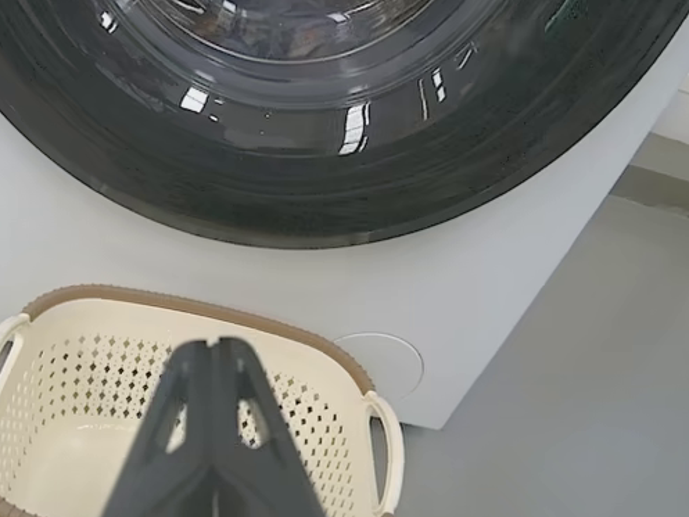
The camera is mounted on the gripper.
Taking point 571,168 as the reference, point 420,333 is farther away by 9.0 centimetres.
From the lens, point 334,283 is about 55.6 centimetres away.
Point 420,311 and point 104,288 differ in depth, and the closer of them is point 104,288.
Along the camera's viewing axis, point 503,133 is 44.2 centimetres out.
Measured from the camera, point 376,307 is 57.7 centimetres away.
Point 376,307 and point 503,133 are 19.5 centimetres apart.
